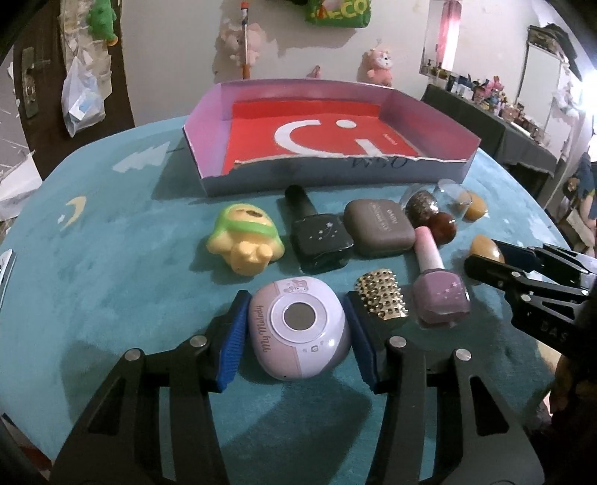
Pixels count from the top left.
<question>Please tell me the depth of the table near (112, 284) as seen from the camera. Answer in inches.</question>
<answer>5.0 in.</answer>
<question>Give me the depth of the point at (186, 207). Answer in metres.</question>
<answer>0.185 m.</answer>
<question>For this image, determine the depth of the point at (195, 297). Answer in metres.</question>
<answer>0.130 m.</answer>
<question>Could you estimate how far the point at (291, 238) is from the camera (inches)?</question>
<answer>6.3 in.</answer>
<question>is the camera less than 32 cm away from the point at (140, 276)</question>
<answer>Yes.</answer>
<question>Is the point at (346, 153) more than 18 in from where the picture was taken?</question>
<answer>No.</answer>
